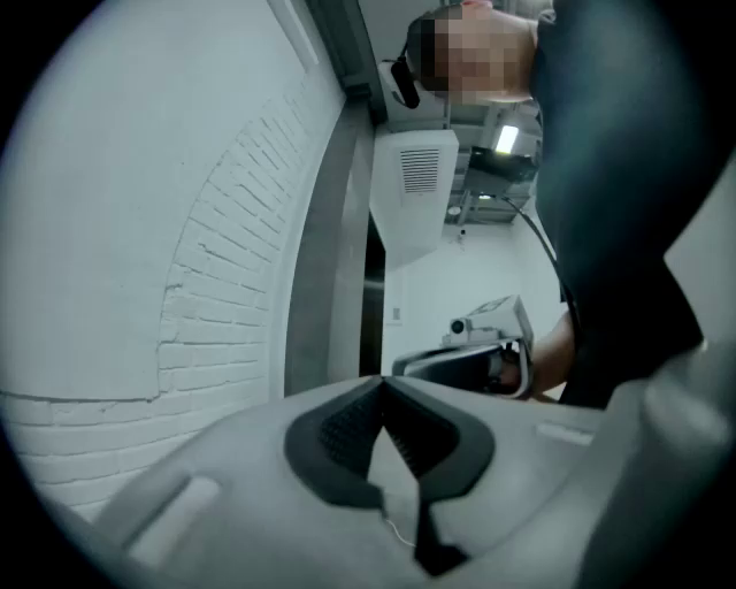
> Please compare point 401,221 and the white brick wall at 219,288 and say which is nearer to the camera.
The white brick wall at 219,288.
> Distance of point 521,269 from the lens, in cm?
Roughly 292.8cm.
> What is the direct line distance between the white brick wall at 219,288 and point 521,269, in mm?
Roughly 4395mm.
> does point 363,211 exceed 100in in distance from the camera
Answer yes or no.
No.
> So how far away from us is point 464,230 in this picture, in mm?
Roughly 3481mm.
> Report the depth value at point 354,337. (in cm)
Roughly 87.6cm.
